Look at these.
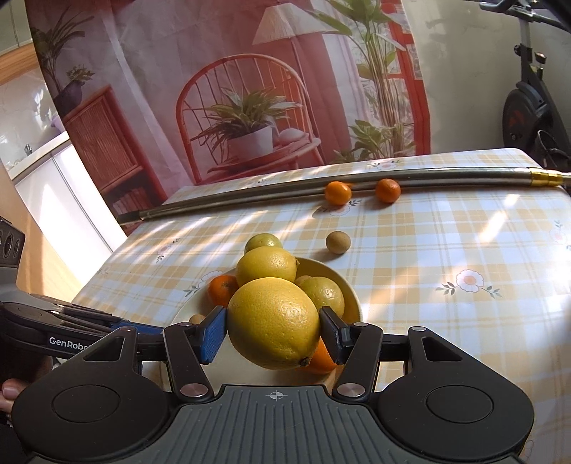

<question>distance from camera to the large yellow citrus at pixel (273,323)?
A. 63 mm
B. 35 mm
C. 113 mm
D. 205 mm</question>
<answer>C. 113 mm</answer>
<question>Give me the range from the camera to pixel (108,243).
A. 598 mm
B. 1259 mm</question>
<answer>B. 1259 mm</answer>
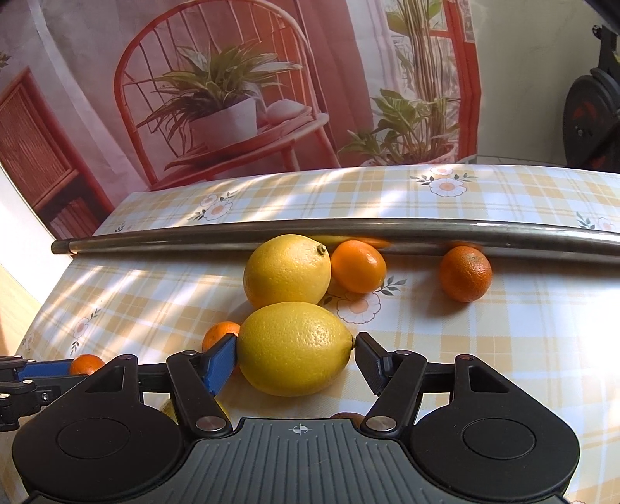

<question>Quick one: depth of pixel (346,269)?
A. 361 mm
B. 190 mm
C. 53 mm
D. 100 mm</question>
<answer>B. 190 mm</answer>
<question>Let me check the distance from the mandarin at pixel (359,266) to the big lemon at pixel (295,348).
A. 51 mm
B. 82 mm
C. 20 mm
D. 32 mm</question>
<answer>B. 82 mm</answer>
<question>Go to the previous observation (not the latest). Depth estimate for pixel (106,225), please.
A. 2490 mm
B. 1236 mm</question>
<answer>B. 1236 mm</answer>
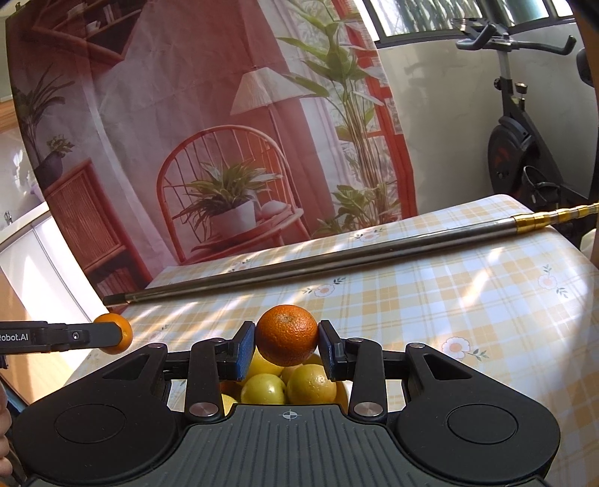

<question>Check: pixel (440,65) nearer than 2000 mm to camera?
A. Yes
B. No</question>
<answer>A. Yes</answer>
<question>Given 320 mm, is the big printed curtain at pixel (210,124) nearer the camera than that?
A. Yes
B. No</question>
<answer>B. No</answer>
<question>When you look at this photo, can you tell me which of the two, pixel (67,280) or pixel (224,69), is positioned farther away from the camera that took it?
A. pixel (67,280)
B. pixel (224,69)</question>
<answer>A. pixel (67,280)</answer>
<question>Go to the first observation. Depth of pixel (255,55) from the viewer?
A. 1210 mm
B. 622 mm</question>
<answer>B. 622 mm</answer>
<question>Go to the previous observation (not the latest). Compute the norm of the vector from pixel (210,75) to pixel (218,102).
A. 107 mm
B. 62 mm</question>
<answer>B. 62 mm</answer>
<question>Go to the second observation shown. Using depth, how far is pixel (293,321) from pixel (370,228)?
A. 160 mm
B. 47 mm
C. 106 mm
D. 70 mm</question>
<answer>C. 106 mm</answer>
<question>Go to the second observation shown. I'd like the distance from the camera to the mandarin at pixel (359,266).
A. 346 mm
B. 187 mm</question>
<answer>B. 187 mm</answer>
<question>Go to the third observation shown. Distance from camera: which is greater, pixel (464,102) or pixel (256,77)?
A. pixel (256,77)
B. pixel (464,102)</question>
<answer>B. pixel (464,102)</answer>
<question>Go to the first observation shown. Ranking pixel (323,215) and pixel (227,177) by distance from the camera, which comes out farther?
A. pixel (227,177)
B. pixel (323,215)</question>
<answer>A. pixel (227,177)</answer>
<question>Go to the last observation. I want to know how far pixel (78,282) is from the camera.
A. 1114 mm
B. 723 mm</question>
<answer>A. 1114 mm</answer>
